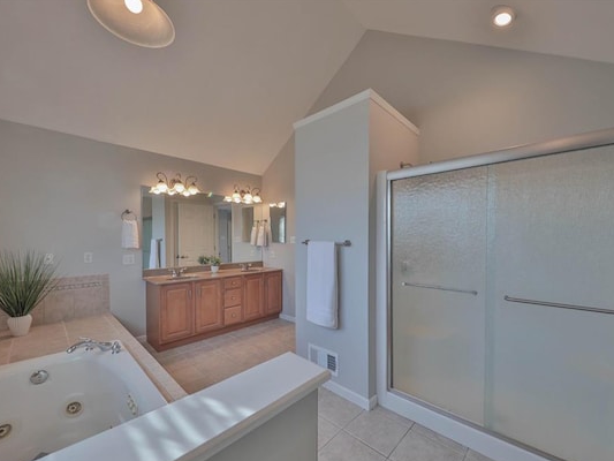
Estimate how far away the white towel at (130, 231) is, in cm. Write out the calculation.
Edges: (130, 219), (130, 248)
Real span: about 32.7 cm
Span in pixels = 248 - 219 = 29 px
Focal length: about 270 px
Depth = focal length * real span / span in pixels = 270 * 32.7 / 29 = 304.4 cm
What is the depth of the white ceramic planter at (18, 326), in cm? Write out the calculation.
Edges: (6, 321), (32, 321)
Real span: about 21.1 cm
Span in pixels = 32 - 6 = 26 px
Depth = focal length * real span / span in pixels = 270 * 21.1 / 26 = 219.1 cm
